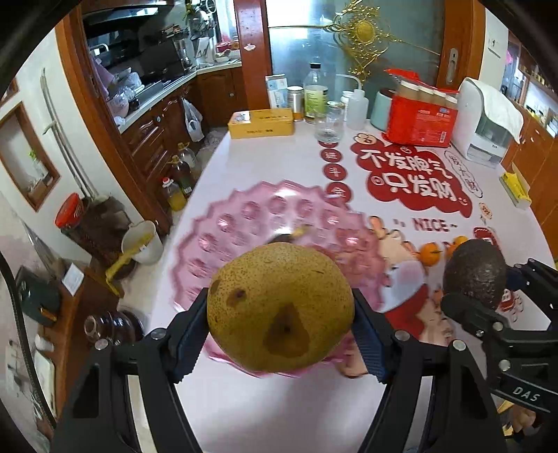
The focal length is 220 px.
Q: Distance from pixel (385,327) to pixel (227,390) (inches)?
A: 9.7 in.
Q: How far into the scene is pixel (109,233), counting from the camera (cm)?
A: 98.0 cm.
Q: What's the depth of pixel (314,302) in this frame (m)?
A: 0.082 m.
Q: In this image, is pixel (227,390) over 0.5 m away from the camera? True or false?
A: False.
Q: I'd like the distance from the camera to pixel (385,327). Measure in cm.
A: 7.6 cm.
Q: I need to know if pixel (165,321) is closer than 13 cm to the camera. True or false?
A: False.
